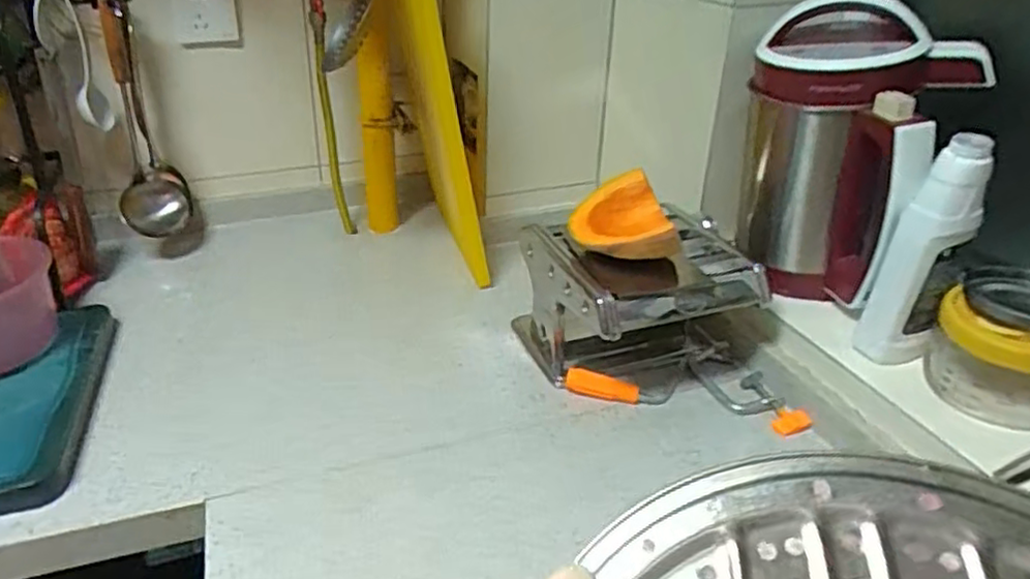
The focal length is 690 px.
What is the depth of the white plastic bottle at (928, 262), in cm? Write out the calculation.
Opposite edges: (980, 133), (876, 363)
True size ≈ 22.0 cm
Size in pixels = √((980 - 876)² + (363 - 133)²) = 252 px
Distance from the camera = focal length · true size / size in pixels = 690 · 22.0 / 252 = 60.2 cm
